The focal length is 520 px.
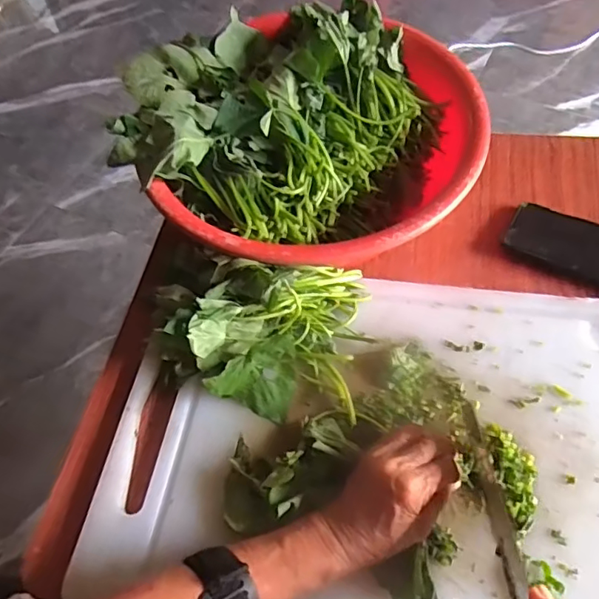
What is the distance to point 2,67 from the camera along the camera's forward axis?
4.707 ft

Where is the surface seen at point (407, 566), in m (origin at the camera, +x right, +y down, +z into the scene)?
(0.083, 0.206, 0.403)

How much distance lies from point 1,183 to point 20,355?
47.8 centimetres

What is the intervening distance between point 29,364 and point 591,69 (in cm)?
156.8

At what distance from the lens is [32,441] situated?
0.988 meters

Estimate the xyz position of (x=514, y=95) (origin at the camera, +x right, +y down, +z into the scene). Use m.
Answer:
(0.578, -0.550, 1.395)

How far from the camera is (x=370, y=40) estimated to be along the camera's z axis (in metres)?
0.576

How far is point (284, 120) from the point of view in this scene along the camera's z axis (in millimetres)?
509

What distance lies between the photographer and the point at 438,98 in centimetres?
57.8

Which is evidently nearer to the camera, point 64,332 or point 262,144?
point 262,144

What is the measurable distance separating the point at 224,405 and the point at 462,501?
225 millimetres

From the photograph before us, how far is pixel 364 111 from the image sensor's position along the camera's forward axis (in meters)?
0.560

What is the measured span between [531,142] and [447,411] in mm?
372

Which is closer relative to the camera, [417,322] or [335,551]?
[335,551]

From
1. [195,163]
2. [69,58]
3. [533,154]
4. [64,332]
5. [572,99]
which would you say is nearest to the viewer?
[195,163]

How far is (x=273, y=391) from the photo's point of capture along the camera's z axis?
486 millimetres

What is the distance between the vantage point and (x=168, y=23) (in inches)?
66.88

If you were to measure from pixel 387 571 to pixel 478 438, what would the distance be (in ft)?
0.441

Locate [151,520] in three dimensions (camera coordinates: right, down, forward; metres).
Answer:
(-0.125, 0.187, 0.447)

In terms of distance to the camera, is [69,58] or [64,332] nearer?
[64,332]

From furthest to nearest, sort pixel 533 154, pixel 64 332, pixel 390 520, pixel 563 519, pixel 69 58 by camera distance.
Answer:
pixel 69 58 → pixel 64 332 → pixel 533 154 → pixel 563 519 → pixel 390 520

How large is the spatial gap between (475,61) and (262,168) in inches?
45.52

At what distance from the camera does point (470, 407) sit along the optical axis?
0.467m
